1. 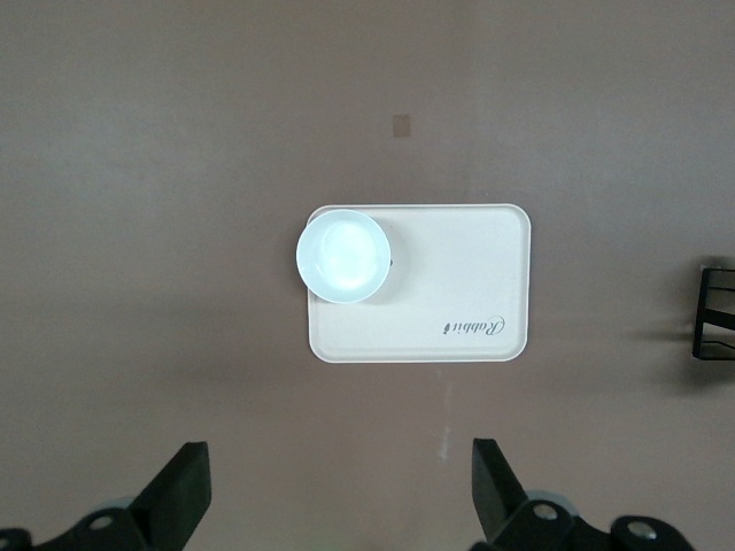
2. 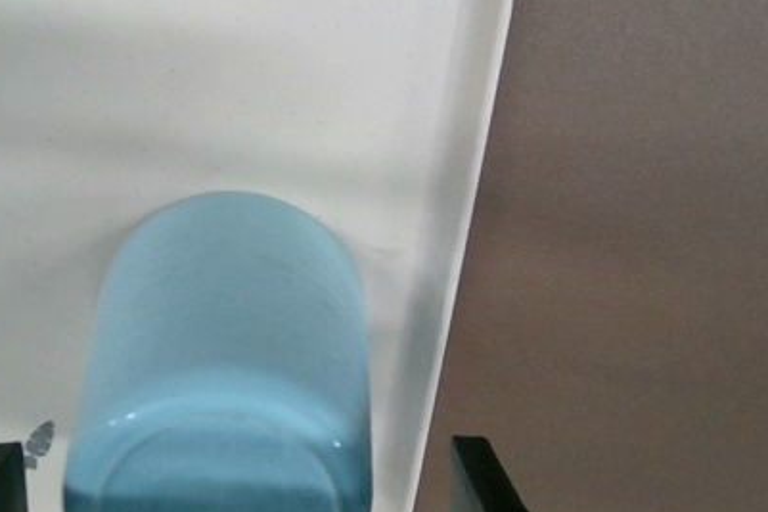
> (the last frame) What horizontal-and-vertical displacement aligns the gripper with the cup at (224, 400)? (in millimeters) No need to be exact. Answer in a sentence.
Go 0 mm left and 28 mm up.
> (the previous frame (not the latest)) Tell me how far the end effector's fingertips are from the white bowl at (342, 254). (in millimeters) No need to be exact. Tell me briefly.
443 mm, roughly.
